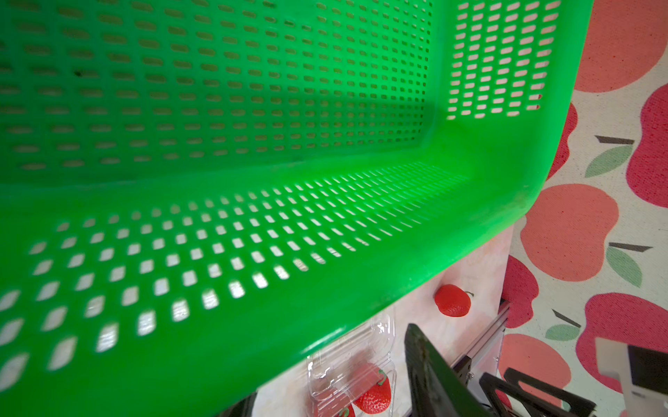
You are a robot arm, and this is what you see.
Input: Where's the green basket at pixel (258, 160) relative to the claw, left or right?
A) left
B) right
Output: A) left
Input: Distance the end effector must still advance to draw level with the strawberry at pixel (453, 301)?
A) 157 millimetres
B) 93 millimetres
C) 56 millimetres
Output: A) 157 millimetres
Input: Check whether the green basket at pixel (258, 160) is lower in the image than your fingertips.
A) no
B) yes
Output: A) no
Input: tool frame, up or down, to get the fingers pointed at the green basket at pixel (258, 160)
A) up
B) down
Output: A) up
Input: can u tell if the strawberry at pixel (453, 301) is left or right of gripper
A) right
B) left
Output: A) right
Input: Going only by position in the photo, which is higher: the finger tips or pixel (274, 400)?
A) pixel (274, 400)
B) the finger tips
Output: B) the finger tips
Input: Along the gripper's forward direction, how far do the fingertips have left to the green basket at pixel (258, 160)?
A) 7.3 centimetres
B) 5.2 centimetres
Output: A) 7.3 centimetres
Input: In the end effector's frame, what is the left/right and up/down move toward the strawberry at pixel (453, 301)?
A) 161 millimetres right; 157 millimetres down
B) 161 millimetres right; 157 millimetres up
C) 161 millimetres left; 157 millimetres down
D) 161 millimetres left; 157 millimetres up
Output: A) 161 millimetres right; 157 millimetres down
